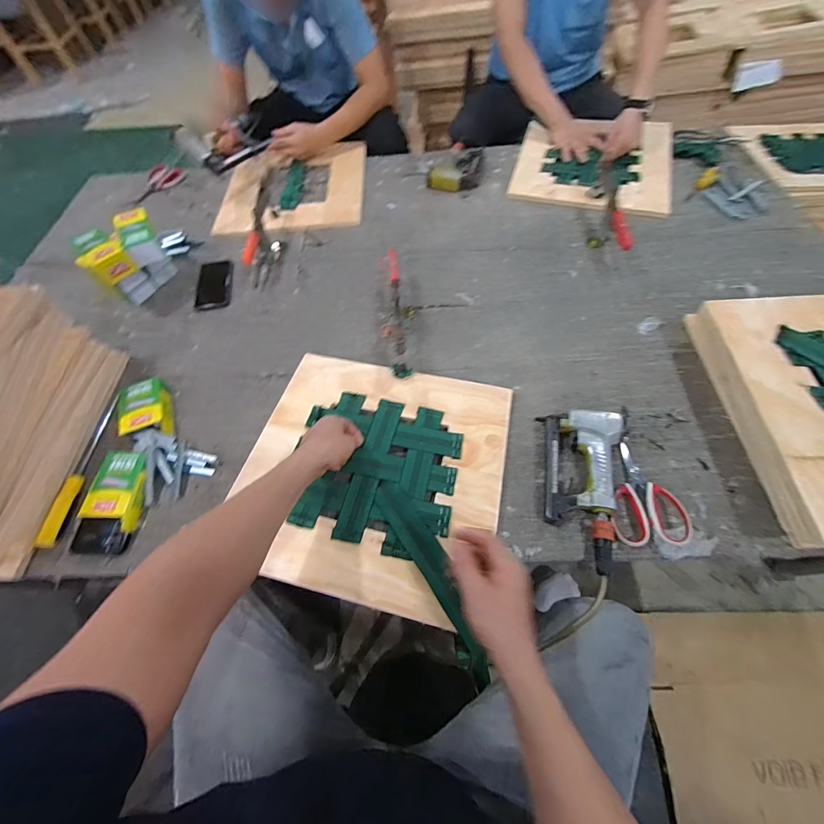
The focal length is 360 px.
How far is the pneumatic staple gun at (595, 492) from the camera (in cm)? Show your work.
Edge pixels: (612, 411), (599, 575)
Physical size across the view ≈ 25.8 cm
Apparent size = √((612 - 599)² + (575 - 411)²) = 165 px
Depth = focal length × physical size / apparent size = 360 × 25.8 / 165 = 56.3 cm
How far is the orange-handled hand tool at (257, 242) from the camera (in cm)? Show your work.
Edge pixels: (274, 170), (250, 271)
Physical size across the view ≈ 25.8 cm
Apparent size = √((274 - 250)² + (271 - 170)²) = 104 px
Depth = focal length × physical size / apparent size = 360 × 25.8 / 104 = 89.3 cm
